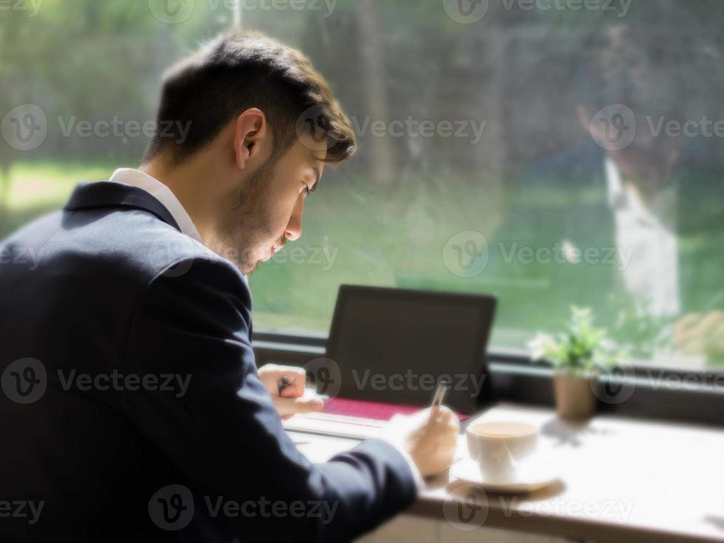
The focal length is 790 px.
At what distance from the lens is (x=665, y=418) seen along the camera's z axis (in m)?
1.61

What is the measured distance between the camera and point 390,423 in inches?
44.5

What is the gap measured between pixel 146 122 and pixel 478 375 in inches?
44.6

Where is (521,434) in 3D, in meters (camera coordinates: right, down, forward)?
(0.24, 0.25, 1.19)

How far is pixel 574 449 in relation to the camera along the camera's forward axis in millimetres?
1419

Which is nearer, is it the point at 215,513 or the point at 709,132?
the point at 215,513

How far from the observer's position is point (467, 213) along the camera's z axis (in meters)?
1.80

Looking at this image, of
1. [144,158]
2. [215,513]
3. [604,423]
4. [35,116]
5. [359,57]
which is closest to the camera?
[215,513]

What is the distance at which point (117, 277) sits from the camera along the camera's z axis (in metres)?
0.82

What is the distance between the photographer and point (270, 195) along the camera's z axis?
1097mm

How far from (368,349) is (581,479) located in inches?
23.1

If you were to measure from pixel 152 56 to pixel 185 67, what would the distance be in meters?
1.07

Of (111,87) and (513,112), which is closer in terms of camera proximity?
(513,112)

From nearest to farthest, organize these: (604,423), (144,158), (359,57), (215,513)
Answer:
(215,513), (144,158), (604,423), (359,57)

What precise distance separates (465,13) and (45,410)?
50.0 inches

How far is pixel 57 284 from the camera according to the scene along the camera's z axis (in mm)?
854

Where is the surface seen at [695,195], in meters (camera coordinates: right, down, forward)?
(0.68, -0.15, 1.62)

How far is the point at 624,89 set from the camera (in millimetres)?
1640

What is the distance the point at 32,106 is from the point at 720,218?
1.87 metres

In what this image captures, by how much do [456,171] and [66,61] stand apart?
120 cm

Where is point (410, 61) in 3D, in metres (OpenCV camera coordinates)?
(0.11, -0.48, 1.81)

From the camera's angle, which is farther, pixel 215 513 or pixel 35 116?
pixel 35 116

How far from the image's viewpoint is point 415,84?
181 centimetres
